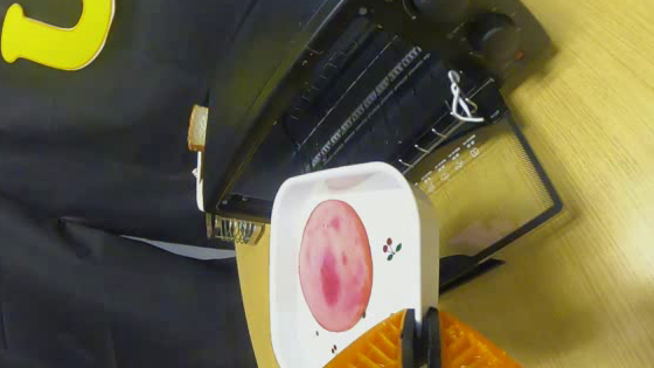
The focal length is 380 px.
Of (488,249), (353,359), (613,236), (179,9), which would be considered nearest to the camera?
(353,359)

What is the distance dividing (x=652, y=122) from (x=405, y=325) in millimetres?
242

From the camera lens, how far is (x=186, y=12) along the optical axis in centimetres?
61.6

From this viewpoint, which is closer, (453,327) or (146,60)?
(453,327)

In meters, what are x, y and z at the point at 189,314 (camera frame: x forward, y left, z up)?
(0.774, 0.334, -0.338)

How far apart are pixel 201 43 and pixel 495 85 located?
0.61 m

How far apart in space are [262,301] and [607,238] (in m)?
0.66

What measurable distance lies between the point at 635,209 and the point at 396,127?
24.5cm

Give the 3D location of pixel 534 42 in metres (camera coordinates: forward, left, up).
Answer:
(0.263, -0.171, 0.140)

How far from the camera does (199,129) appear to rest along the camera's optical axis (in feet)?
1.79

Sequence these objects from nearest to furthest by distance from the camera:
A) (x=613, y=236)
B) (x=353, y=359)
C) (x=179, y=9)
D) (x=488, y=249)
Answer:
(x=353, y=359) → (x=613, y=236) → (x=488, y=249) → (x=179, y=9)

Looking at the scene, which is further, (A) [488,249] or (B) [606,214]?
(A) [488,249]

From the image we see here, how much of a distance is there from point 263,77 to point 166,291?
71.3 centimetres

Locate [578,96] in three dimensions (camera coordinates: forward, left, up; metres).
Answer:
(0.256, -0.207, 0.084)

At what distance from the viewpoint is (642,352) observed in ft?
0.52

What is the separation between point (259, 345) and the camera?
0.72 meters

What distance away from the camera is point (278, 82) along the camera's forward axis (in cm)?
25.9

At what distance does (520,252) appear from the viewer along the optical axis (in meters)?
0.28

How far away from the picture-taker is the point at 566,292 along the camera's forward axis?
9.00 inches

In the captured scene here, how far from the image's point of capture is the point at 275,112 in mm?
280

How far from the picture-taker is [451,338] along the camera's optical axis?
0.12 metres

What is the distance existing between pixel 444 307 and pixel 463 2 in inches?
11.93

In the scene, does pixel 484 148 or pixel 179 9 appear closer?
pixel 484 148
